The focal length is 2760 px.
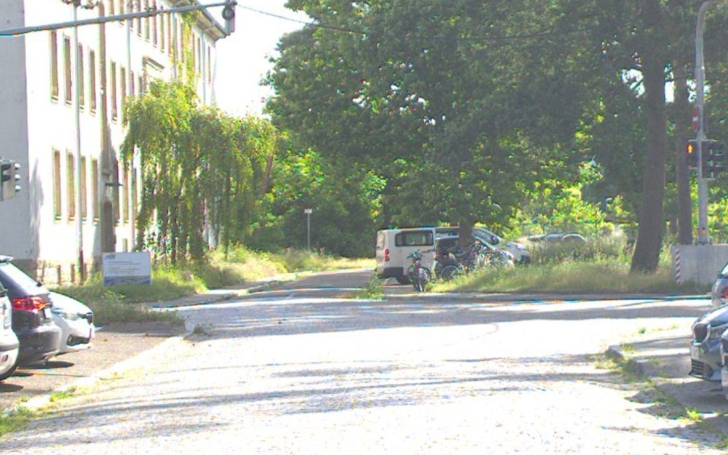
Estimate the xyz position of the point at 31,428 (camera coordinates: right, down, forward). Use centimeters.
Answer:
(-279, 167, 2328)

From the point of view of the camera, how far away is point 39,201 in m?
75.2

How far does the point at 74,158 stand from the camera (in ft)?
260

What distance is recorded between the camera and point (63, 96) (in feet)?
253

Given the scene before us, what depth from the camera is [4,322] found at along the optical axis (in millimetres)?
26035

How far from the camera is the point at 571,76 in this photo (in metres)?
68.1

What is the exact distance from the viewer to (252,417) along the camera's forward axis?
23.0 metres

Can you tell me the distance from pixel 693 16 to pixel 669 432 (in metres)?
46.9

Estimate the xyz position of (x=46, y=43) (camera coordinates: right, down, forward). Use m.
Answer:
(-8.57, -4.94, 75.18)

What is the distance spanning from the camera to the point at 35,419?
79.0 feet

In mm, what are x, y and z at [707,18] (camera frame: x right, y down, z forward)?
(8337, -5042, 66898)

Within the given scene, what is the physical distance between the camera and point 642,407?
24589mm

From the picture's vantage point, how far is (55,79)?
76000mm
